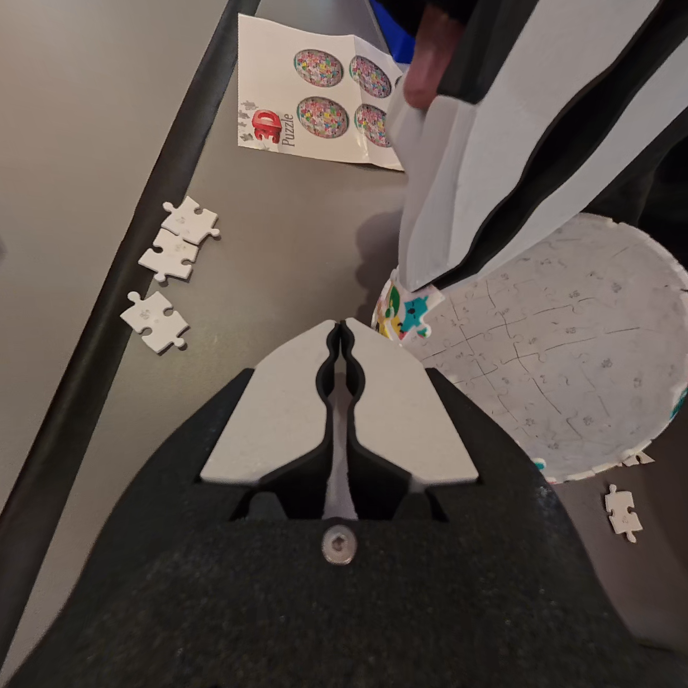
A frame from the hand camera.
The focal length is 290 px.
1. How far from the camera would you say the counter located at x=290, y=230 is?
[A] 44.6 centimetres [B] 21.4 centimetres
B
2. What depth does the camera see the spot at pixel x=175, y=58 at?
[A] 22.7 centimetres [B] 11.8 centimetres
A
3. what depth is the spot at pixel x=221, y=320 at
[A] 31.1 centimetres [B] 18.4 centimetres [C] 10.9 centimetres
B
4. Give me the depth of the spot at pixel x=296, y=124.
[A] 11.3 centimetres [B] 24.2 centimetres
B
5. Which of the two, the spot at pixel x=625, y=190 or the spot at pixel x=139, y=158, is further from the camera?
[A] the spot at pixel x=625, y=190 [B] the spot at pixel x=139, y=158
A
